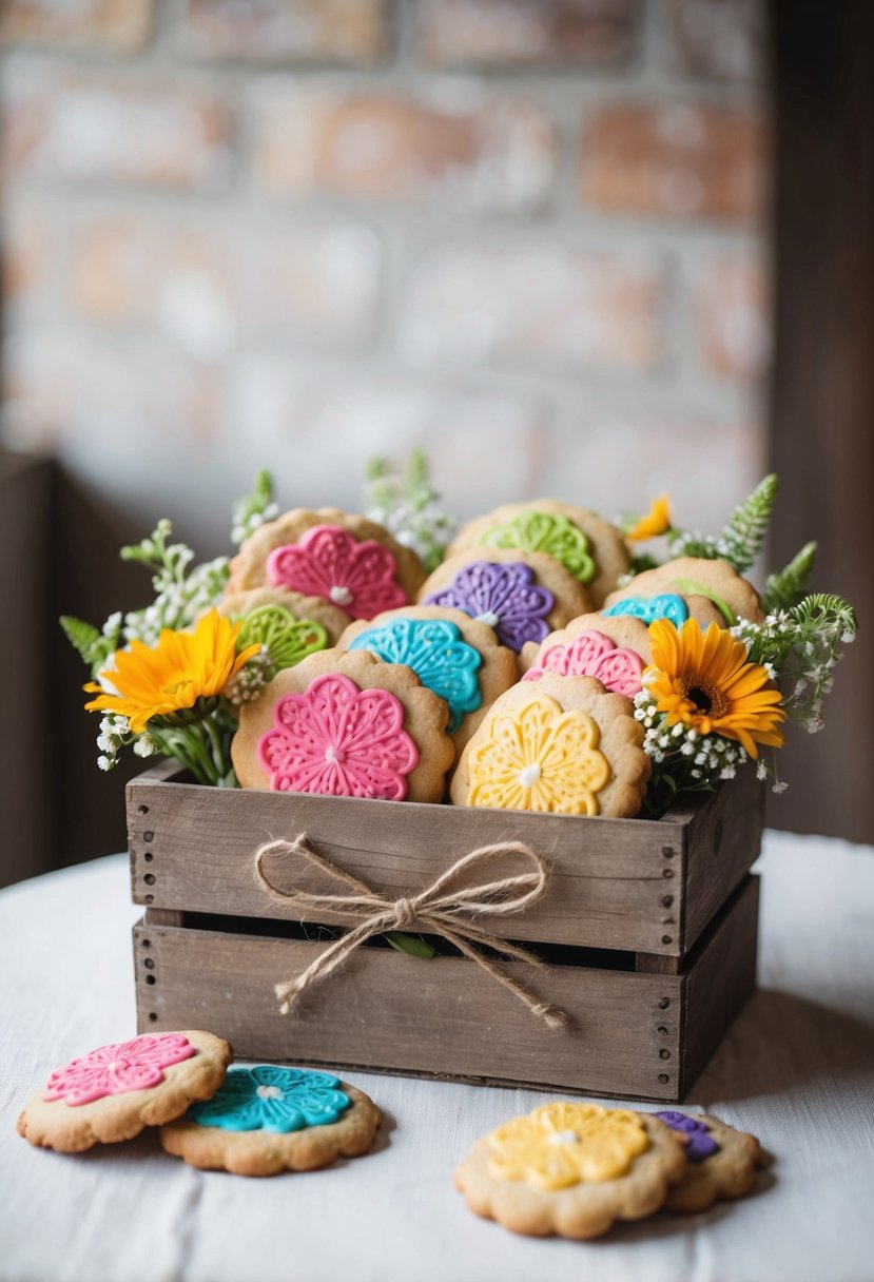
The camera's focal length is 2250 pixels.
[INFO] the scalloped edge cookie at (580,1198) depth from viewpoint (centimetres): 66.4
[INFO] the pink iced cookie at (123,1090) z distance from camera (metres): 0.708
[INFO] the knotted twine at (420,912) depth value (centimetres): 74.3
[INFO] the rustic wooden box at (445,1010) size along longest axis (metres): 0.204
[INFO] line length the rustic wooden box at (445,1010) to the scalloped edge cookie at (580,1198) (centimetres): 11.0
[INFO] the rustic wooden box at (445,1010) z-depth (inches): 29.9
